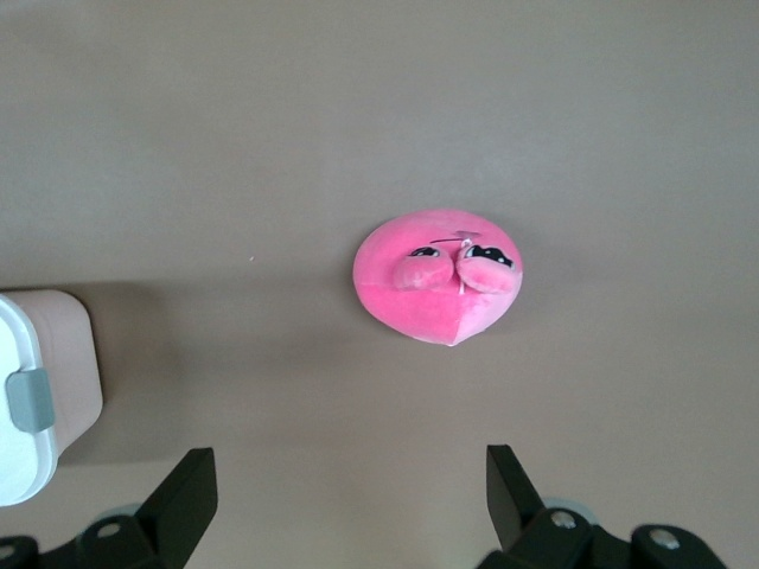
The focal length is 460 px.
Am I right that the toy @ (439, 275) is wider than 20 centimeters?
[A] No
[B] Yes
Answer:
[A]
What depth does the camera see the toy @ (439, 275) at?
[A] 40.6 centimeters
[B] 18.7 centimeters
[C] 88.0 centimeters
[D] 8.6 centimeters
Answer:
[A]
